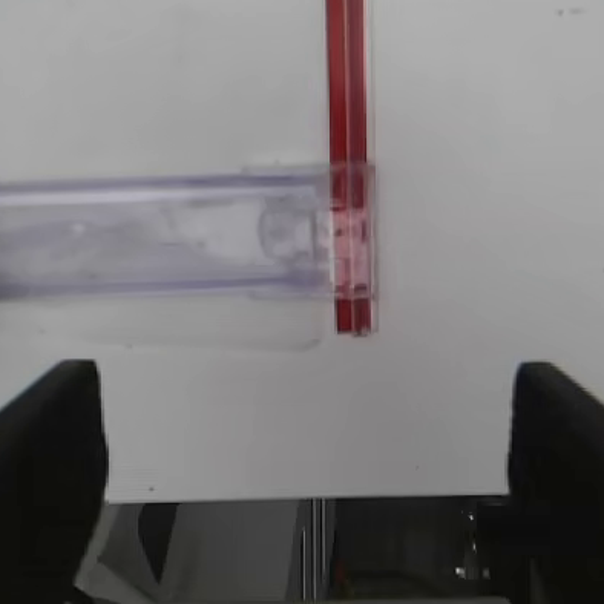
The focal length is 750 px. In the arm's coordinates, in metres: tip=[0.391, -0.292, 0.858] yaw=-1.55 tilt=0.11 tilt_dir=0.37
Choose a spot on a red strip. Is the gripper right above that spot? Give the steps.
Red strip: at (341, 132)
Spot straight below the gripper: (319, 238)
Gap right in the picture ~ 0.006 m
Gap up in the picture ~ 0.031 m
Picture right, in the arm's axes = (cos(yaw), sin(yaw)) = (cos(-1.55), sin(-1.55)) = (0.021, -1.000)
Picture up, in the arm's axes = (-sin(yaw), cos(yaw)) = (1.000, 0.021)
Move = gap right * picture right + gap up * picture up = 0.006 * (0.021, -1.000) + 0.031 * (1.000, 0.021) = (0.031, -0.005) m
New position = tip + move = (0.391, -0.292) + (0.031, -0.005) = (0.422, -0.297) m
Length of the move = sqrt(0.031**2 + (-0.005)**2) = 0.031 m
Lined up (within 0.02 m)? 0.031 >= 0.02, so no
